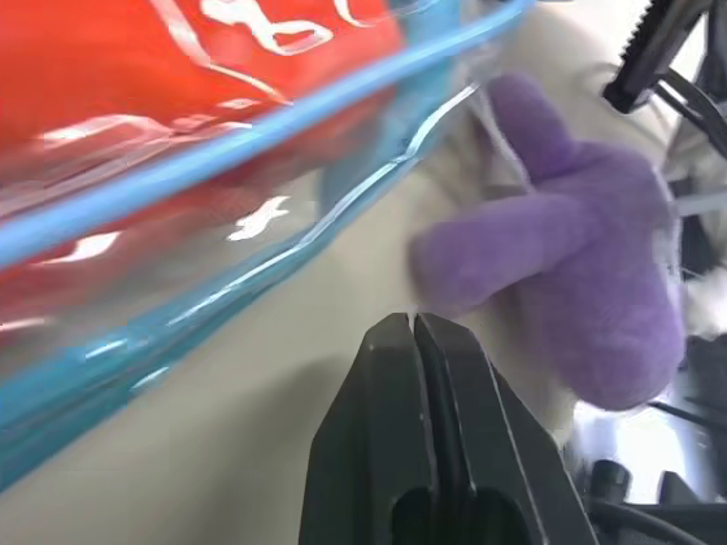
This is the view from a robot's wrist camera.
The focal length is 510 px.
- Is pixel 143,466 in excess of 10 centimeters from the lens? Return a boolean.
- false
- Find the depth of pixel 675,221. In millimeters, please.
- approximately 162 millimeters
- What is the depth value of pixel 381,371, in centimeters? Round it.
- approximately 7 centimeters
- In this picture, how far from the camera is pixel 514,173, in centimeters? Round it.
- approximately 17 centimeters
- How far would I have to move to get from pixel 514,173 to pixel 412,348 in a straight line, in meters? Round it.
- approximately 0.11 meters
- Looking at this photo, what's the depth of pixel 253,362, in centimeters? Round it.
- approximately 10 centimeters
